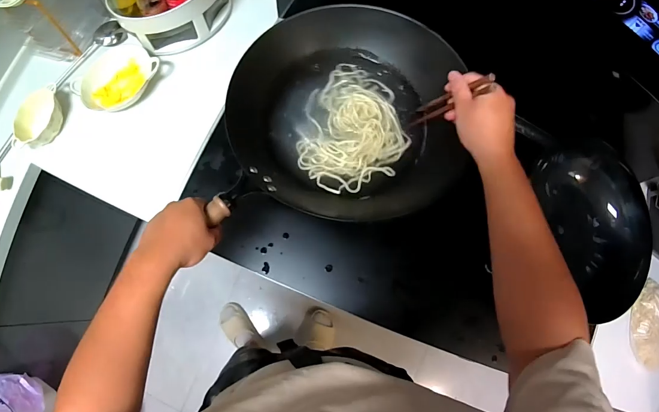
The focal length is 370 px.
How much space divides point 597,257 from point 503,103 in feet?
1.425

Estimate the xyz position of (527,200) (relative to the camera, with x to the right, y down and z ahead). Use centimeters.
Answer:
(20.5, -0.9, 34.2)

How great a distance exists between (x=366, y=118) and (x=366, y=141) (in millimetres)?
41

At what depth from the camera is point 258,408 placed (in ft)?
0.984

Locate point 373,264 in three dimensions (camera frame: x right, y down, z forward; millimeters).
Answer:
(75, 99, 617)

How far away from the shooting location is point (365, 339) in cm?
134.7

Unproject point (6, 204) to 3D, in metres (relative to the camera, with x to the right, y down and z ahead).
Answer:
(-0.716, -0.021, 0.585)

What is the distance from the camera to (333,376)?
0.351 m

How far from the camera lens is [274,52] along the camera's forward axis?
1.756ft

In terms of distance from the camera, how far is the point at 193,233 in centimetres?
38.8

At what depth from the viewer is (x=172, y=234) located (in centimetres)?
37.1

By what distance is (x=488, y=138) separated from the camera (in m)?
0.358

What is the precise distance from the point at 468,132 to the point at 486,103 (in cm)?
3.9

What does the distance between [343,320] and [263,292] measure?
0.319 meters

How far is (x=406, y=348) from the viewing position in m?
1.426

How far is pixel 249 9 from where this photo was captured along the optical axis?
2.362ft
